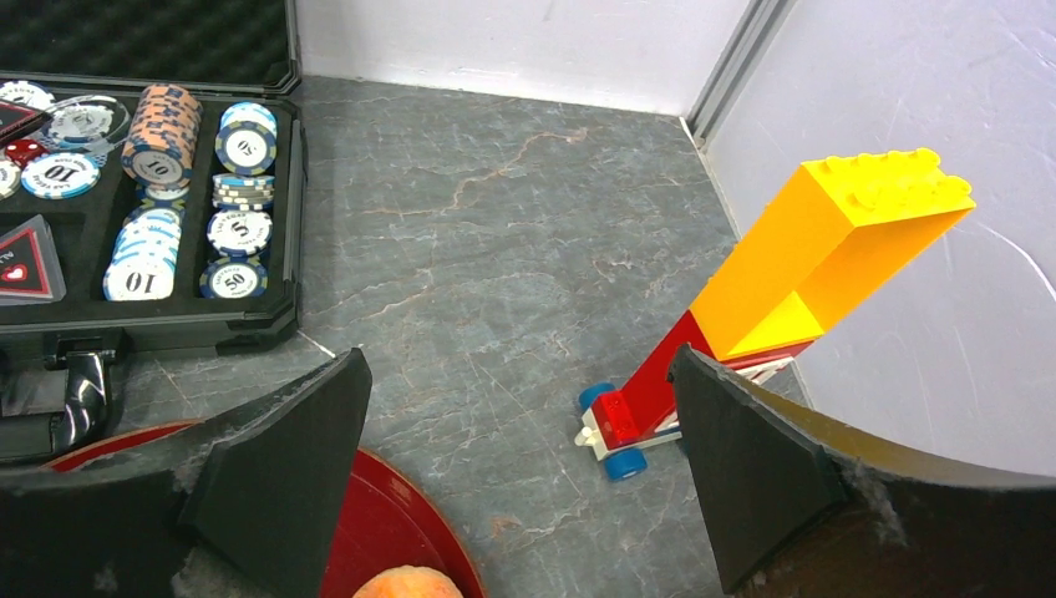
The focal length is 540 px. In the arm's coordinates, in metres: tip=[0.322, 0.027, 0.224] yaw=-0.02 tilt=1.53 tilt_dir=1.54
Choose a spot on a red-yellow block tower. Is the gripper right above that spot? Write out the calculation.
Red-yellow block tower: at (863, 208)
Where the gripper would land: (455, 530)
Offset right in the picture ≈ 0.115 m
Offset up in the picture ≈ 0.058 m
Picture right, in the arm's axes = (cos(yaw), sin(yaw)) = (cos(-0.02), sin(-0.02)) = (1.000, -0.020)
Picture up, in the arm's axes = (-sin(yaw), cos(yaw)) = (0.020, 1.000)
Move = offset right × picture right + offset up × picture up = 0.115 × (1.000, -0.020) + 0.058 × (0.020, 1.000) = (0.116, 0.056) m
New position = tip + move = (0.322, 0.027) + (0.116, 0.056) = (0.438, 0.083) m
Distance to move = √(0.116² + 0.056²) = 0.129 m
Lined up (within 0.02 m)? 0.129 ≥ 0.02, so no
